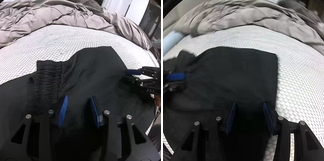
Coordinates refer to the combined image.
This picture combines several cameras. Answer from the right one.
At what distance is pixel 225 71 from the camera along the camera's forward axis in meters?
0.16

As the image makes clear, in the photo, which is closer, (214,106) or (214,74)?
(214,106)

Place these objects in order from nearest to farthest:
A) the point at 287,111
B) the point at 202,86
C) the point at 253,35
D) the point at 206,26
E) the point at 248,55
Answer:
the point at 287,111 < the point at 202,86 < the point at 248,55 < the point at 253,35 < the point at 206,26

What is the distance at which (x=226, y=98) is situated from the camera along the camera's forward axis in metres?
0.13

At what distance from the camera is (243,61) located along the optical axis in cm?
18.0

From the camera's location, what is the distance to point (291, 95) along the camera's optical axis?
13.4 cm

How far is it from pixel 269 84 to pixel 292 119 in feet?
0.28

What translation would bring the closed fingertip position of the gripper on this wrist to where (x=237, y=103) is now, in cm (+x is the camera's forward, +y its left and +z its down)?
(0.2, 2.0, -0.3)

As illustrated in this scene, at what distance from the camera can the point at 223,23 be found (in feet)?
1.28

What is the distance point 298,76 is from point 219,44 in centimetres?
29.5

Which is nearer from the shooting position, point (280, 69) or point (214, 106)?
point (214, 106)

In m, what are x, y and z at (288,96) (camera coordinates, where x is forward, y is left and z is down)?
(0.133, -0.092, 0.031)

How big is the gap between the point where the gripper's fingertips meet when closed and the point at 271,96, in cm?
4.5

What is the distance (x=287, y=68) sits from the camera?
17.3 cm

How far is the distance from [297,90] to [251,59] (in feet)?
0.45

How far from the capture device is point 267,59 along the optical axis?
186 millimetres

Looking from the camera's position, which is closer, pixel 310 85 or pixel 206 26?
pixel 310 85

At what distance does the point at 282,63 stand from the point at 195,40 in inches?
19.66

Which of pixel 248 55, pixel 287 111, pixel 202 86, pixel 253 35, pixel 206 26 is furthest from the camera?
pixel 206 26

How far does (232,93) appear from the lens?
13.8 cm

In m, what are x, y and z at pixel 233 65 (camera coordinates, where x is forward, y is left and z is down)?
(0.175, 0.023, -0.036)

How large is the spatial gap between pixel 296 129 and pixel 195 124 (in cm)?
11.2

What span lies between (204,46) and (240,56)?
218 mm

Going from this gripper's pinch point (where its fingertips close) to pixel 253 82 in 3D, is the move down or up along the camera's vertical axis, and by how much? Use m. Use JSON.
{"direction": "up", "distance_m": 0.040}

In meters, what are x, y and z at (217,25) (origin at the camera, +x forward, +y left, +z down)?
(0.394, 0.182, -0.378)

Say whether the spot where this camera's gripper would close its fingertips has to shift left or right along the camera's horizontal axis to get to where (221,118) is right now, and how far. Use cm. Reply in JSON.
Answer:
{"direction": "left", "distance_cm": 3.4}

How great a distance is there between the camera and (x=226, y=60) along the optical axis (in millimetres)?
185
